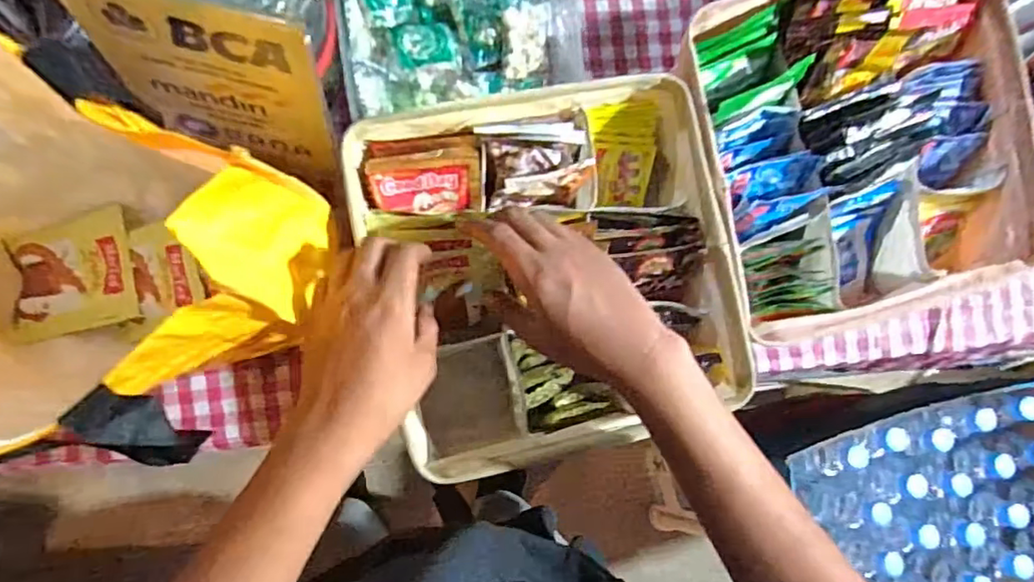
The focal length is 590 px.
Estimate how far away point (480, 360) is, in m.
0.451
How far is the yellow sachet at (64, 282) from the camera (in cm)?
48.9
